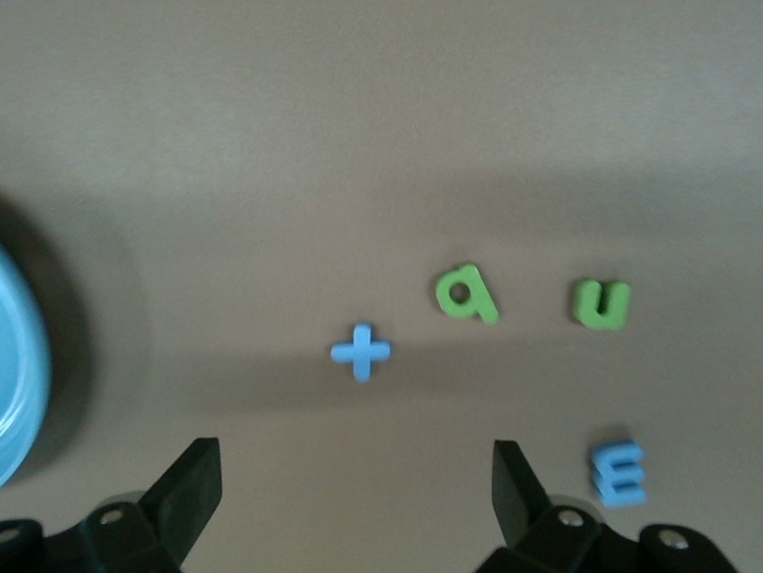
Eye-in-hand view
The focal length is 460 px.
In the image, the sideways direction away from the small green letter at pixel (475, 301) for the gripper is left.
Moving the small green letter over to the blue plate at pixel (25, 352) requires a horizontal shift in the frame to the left.
